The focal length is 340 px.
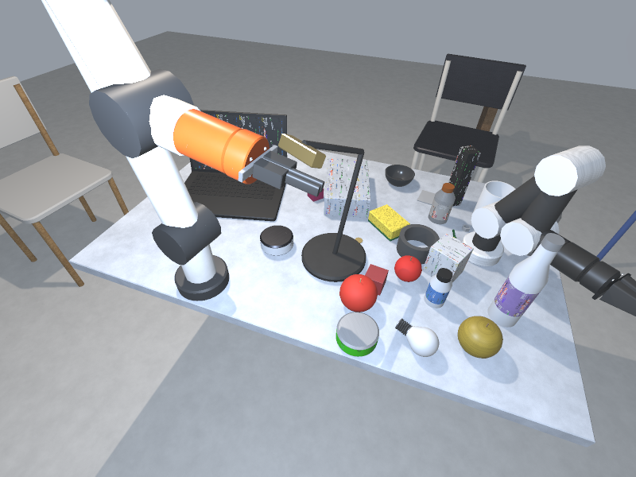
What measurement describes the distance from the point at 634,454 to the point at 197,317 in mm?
1823

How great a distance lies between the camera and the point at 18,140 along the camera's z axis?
1.625 metres

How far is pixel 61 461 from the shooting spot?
1.185 metres

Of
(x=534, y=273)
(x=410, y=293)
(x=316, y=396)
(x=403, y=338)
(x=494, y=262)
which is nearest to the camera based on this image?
(x=534, y=273)

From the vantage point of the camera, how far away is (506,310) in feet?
2.257

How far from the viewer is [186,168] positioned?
1.142 meters

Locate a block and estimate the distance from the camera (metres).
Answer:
[378,277], 0.753 metres

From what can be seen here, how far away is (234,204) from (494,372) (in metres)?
0.761

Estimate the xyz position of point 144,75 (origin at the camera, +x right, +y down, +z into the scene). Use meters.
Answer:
(-0.227, -0.213, 0.441)

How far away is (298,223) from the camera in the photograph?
37.24 inches

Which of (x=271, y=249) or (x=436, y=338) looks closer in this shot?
(x=436, y=338)

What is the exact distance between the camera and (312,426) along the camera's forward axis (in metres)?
1.282

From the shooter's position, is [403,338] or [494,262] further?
[494,262]

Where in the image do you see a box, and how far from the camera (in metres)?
(340, 188), 0.965 metres

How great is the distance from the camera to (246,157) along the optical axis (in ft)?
1.330

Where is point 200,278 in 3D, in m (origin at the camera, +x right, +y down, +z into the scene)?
(-0.255, 0.087, 0.734)

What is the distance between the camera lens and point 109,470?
1.169m

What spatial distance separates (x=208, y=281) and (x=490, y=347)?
0.584 meters

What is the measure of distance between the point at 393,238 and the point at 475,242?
199 millimetres

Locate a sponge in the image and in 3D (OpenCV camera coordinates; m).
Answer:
(387, 222), at (0.186, -0.044, 0.902)
